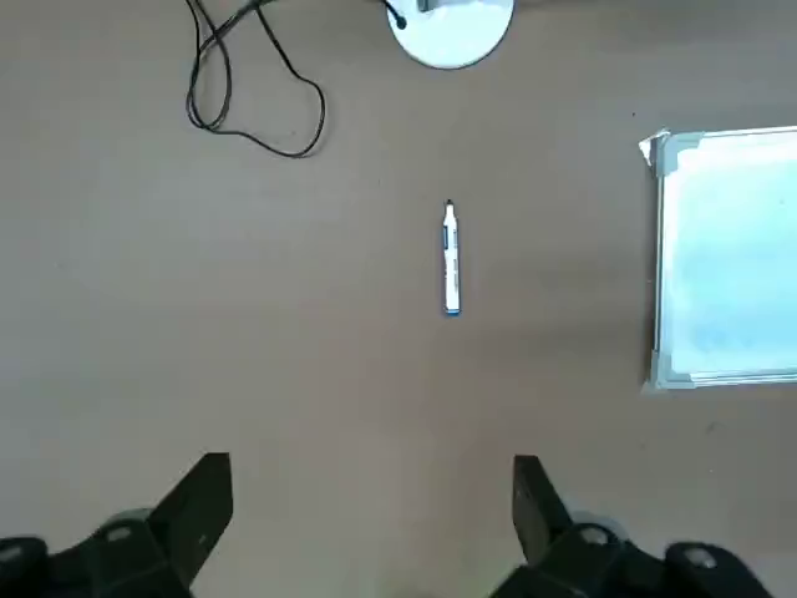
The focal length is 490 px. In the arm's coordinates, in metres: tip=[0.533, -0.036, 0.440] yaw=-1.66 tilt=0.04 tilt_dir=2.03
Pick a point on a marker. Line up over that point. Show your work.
Marker: at (450, 221)
Spot straight below the gripper: (413, 293)
Error right in the picture ≈ 0.042 m
Error up in the picture ≈ 0.086 m
Picture right, in the arm's axes = (cos(yaw), sin(yaw)) = (cos(-1.66), sin(-1.66)) = (-0.089, -0.996)
Picture up, in the arm's axes = (-sin(yaw), cos(yaw)) = (0.996, -0.089)
Move = error right × picture right + error up × picture up = 0.042 × (-0.089, -0.996) + 0.086 × (0.996, -0.089) = (0.082, -0.049) m
Target = tip + move = (0.533, -0.036) + (0.082, -0.049) = (0.615, -0.085) m
Distance to move = √(0.082² + (-0.049)²) = 0.096 m
Lined up already (within 0.02 m)? 0.096 ≥ 0.02, so no
